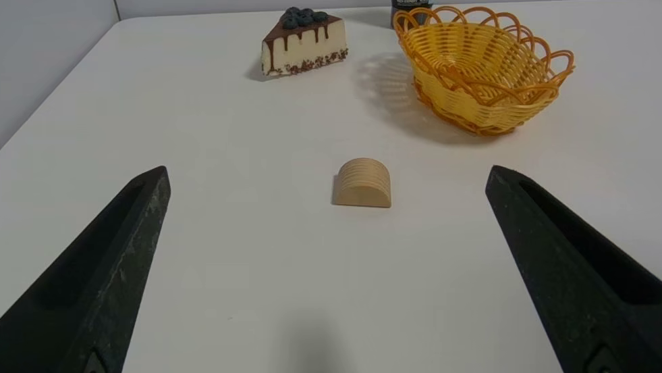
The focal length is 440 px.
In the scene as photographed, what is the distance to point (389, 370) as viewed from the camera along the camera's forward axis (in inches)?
8.01

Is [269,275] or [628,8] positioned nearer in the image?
[269,275]

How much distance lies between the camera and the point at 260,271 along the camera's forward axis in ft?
0.809

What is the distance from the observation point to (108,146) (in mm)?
343

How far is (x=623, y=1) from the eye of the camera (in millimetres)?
624

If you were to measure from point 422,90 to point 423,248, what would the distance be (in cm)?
16.4

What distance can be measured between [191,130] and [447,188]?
0.694 feet

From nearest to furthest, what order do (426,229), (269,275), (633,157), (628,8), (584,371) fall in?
(584,371) → (269,275) → (426,229) → (633,157) → (628,8)

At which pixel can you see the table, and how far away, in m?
[239, 267], 0.248 m

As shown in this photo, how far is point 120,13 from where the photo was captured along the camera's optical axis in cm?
59.3

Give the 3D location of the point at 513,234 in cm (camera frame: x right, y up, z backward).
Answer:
(4.6, -1.2, -11.6)

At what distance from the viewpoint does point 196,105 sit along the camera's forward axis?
397 mm

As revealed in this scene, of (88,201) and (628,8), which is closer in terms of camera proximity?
(88,201)

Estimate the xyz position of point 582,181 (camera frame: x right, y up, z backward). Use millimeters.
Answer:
(173, 3, -317)

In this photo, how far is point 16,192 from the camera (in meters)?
0.298

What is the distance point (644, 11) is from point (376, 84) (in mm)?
418

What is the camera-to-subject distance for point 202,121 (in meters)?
0.373

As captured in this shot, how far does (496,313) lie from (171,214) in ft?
0.664
